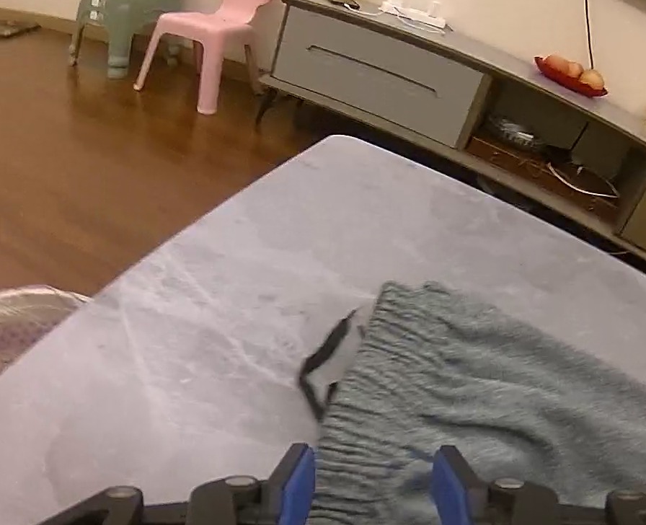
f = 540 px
farther from camera (pixel 597,372 vs pixel 77,244) ... Pixel 77,244.
measured depth of pixel 303,204 ... 429 mm.
pixel 461,84 depth (from camera) ... 1360 mm.
lens-to-pixel 547,10 distance ... 1449 mm.
depth of pixel 394,513 ... 161 mm.
